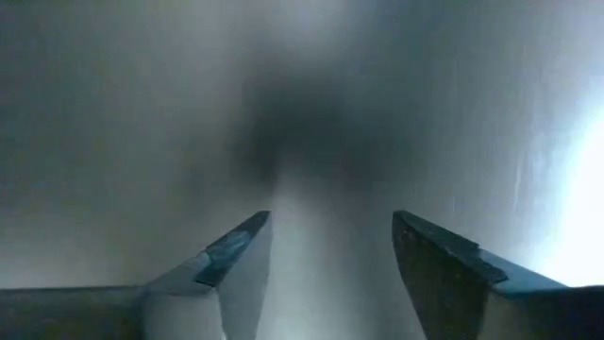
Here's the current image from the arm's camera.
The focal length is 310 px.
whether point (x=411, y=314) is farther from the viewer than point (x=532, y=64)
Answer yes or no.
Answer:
yes
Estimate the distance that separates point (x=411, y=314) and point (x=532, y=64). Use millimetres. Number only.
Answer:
126
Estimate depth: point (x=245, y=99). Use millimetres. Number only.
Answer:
125
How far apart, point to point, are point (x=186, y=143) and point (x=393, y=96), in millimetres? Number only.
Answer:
89
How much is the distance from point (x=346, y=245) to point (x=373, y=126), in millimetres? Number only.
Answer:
56
